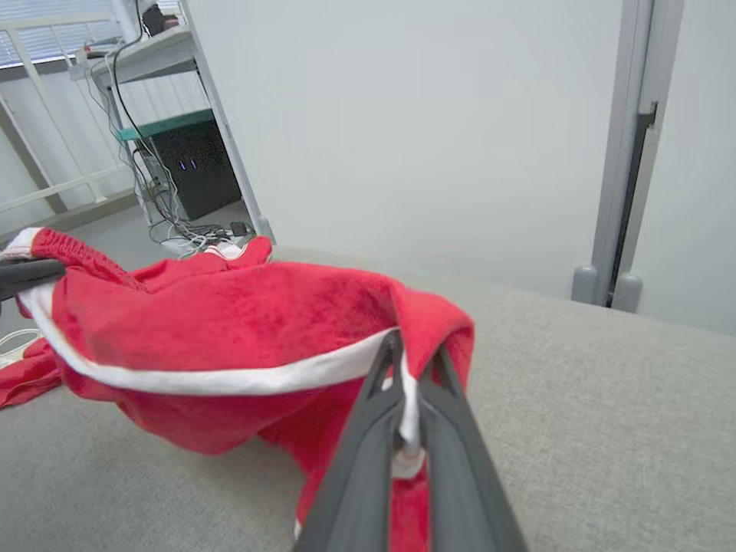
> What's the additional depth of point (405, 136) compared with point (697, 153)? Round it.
12 inches
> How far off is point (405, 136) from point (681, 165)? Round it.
19 inches
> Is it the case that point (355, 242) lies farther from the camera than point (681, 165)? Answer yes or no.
yes
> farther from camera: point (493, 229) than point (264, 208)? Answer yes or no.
no
